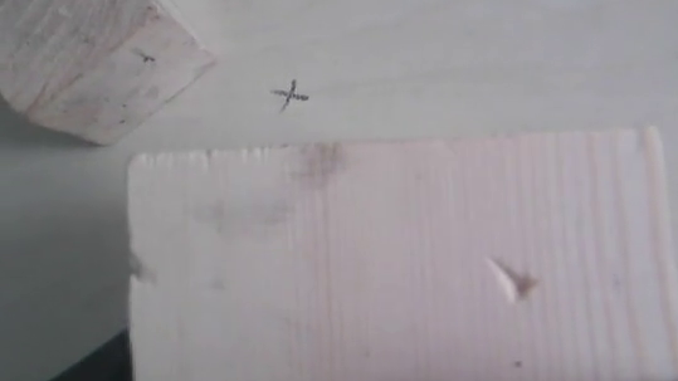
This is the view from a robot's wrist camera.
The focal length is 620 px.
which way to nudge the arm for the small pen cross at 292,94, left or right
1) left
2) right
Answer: 1
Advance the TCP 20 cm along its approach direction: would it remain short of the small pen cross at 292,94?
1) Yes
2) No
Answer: 2
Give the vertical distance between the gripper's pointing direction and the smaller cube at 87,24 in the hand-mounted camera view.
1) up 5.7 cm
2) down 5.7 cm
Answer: 1
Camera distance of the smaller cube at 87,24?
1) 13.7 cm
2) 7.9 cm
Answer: 1
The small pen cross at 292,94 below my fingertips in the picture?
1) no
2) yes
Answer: 1
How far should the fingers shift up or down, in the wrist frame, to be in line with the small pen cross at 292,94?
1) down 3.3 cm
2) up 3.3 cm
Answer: 2
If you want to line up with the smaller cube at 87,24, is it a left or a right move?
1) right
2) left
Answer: 2
